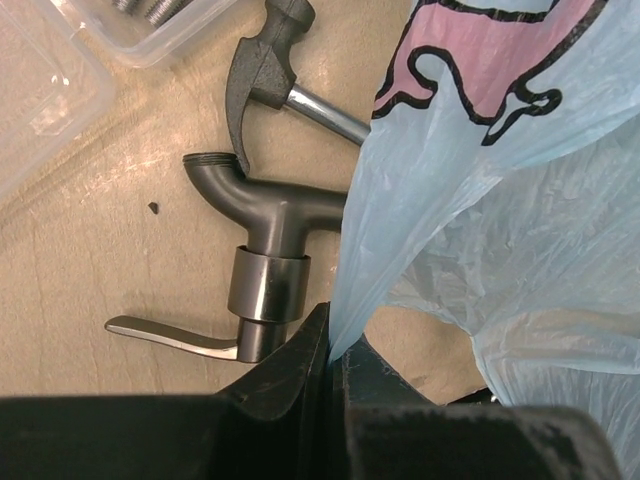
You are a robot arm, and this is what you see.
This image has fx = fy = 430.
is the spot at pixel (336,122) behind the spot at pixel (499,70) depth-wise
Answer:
yes
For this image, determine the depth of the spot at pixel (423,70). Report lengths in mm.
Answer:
95 mm
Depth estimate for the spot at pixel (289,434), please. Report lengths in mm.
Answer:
47 mm
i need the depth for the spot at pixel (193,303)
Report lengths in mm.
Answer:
185 mm
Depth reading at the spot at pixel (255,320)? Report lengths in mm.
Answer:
161 mm
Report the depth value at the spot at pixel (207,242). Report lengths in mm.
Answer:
180 mm
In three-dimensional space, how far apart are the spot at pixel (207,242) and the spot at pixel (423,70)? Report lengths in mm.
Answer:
116 mm
